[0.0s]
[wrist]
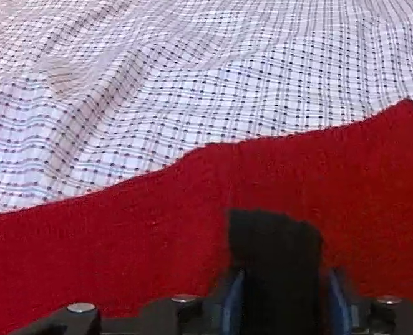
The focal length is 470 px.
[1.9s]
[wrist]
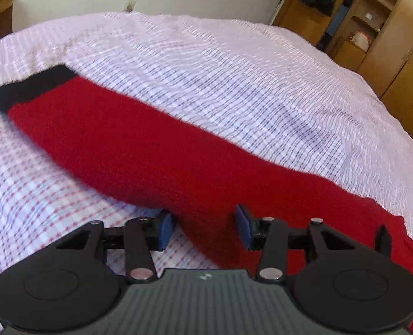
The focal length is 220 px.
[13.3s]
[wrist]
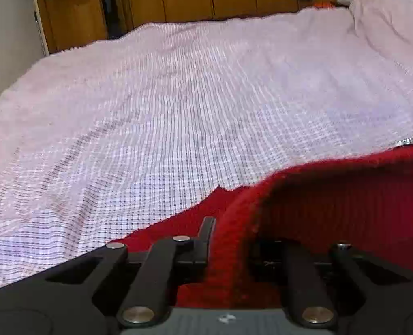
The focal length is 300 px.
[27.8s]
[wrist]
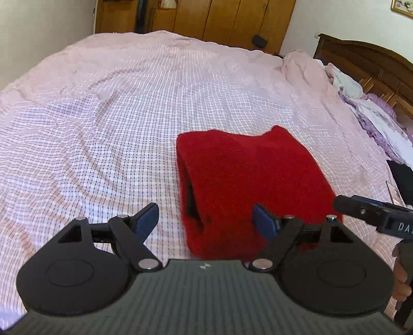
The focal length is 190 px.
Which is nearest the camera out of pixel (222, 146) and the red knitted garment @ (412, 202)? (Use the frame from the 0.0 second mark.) red knitted garment @ (412, 202)
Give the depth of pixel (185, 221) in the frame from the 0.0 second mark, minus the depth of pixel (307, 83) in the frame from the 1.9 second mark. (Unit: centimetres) -28.9
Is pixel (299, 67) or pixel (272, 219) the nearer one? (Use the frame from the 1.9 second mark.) pixel (272, 219)
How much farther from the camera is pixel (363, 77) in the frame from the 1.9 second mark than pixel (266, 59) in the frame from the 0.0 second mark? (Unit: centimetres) 160.0
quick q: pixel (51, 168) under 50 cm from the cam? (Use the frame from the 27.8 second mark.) Yes
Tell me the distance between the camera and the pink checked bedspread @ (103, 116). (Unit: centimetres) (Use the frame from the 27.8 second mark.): 35.3
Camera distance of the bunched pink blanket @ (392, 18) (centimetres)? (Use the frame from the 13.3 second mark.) 89.0
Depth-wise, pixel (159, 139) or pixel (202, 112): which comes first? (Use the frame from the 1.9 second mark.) pixel (159, 139)
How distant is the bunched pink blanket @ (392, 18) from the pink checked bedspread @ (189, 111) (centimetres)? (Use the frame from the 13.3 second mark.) 92.3
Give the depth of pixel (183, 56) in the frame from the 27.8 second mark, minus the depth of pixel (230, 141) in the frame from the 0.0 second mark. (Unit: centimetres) 54.8
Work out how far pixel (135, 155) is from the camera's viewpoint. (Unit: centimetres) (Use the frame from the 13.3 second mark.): 46.5
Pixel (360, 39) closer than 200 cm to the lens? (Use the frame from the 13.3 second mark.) Yes
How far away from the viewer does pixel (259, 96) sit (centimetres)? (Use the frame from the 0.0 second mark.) 27.8
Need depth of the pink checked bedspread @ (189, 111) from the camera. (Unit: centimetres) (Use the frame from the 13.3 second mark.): 56.1
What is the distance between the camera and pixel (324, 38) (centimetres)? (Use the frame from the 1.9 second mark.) 220.8
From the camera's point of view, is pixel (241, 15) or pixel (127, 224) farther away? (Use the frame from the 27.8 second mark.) pixel (241, 15)
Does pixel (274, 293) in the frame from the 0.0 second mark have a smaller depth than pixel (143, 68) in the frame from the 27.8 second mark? Yes
